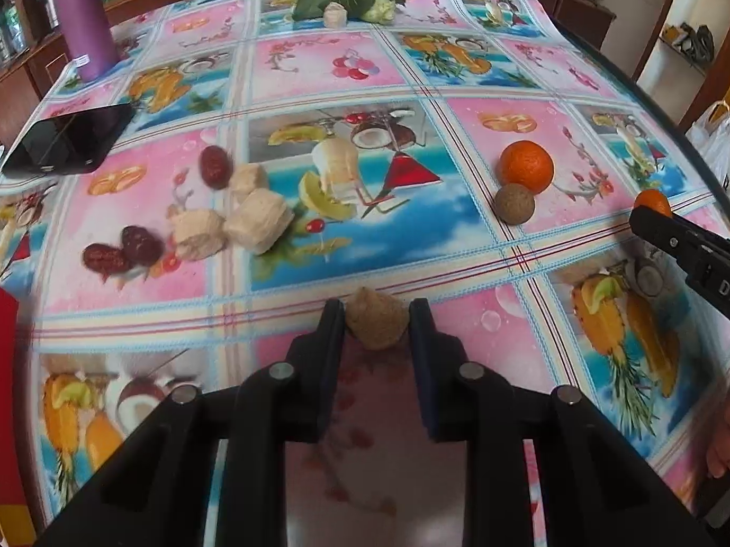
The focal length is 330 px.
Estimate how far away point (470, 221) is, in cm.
16.9
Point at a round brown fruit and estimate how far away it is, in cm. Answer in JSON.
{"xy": [513, 204], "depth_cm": 15.9}
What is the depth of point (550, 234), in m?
0.17
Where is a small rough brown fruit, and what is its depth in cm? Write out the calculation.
Position in the image: (378, 326)
Edge pixels: (364, 348), (383, 292)
Size in the image = sqrt((383 - 364)^2 + (348 - 292)^2) = 59 px
True size: about 2.2 cm
Depth = focal length * true size / size in the image = 330 * 2.2 / 59 = 12.3 cm
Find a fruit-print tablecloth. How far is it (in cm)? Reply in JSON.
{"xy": [433, 263], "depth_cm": 15.3}
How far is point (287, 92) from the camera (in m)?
0.23
